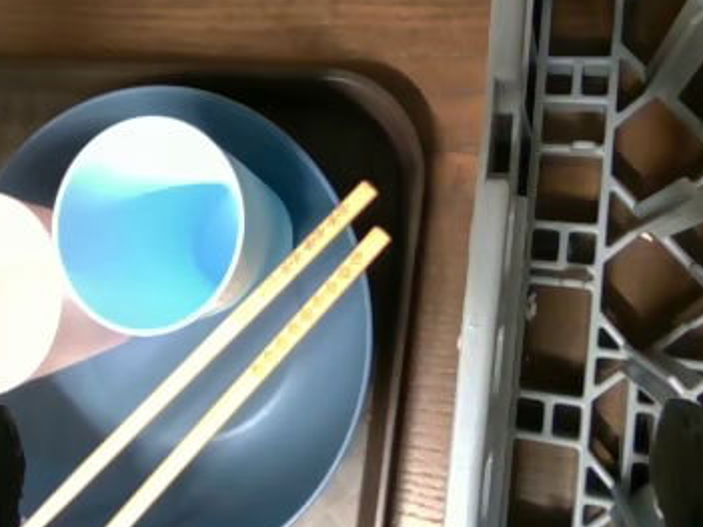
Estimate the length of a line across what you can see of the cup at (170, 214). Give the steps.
Actual size ≈ 7.6 cm
Opposite edges: (81, 305), (229, 156)
Size in the image = √((229 − 81)² + (305 − 156)²) = 210 px
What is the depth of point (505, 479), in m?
0.247
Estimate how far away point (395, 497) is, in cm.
28.0
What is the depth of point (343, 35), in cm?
30.8
